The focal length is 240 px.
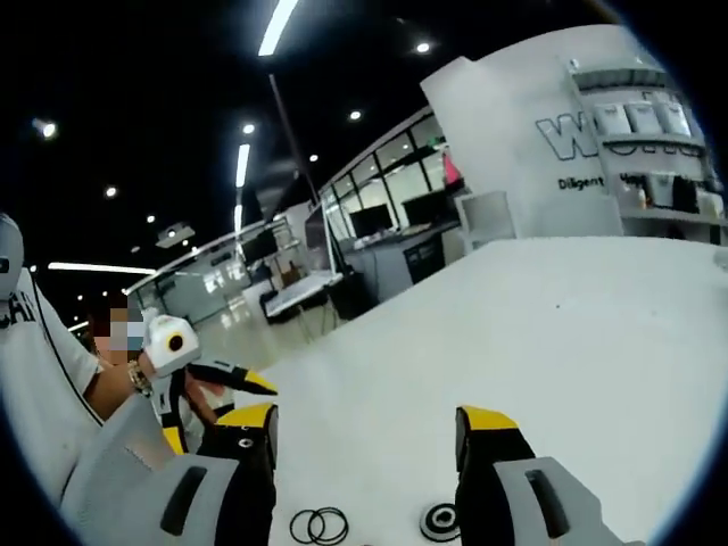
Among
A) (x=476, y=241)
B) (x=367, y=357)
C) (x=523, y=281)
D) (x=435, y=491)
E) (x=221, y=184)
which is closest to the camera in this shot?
(x=435, y=491)

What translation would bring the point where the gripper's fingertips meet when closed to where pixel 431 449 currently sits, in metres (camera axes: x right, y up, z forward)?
(0.068, -0.113, 0.092)

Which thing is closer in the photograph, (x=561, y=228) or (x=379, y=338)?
(x=379, y=338)

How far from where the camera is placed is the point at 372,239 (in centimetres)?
286.9

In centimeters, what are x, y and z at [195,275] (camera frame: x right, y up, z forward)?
(-357.9, 32.6, 409.4)

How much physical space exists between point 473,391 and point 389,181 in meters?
4.18

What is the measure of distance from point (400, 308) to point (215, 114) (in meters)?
2.84

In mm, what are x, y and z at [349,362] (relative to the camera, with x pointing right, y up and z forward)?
(-34, -141, 465)

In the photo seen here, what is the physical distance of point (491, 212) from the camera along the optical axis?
1.54 m

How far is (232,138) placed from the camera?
229.1cm

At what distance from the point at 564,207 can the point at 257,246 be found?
375.8 cm

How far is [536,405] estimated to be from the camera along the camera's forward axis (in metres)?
0.21

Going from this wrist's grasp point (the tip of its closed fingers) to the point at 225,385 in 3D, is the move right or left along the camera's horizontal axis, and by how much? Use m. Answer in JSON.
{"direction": "left", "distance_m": 0.191}

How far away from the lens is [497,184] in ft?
6.36

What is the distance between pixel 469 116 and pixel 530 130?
645mm

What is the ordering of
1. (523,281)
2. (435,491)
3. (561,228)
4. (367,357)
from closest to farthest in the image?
(435,491), (367,357), (523,281), (561,228)

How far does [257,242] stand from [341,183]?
7.834 feet

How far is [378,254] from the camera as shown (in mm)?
2367

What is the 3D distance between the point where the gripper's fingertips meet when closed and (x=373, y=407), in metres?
0.22

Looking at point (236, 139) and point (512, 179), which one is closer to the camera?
point (512, 179)

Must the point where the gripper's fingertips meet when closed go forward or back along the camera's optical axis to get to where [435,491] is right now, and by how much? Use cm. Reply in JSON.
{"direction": "forward", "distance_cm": 3.9}

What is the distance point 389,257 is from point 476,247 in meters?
0.84

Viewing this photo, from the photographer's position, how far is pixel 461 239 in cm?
205.8

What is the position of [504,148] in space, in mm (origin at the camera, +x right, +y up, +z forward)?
(1313, 1365, 1718)

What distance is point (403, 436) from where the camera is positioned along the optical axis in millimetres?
251

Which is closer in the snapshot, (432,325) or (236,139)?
(432,325)

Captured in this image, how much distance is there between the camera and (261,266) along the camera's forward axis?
3875mm
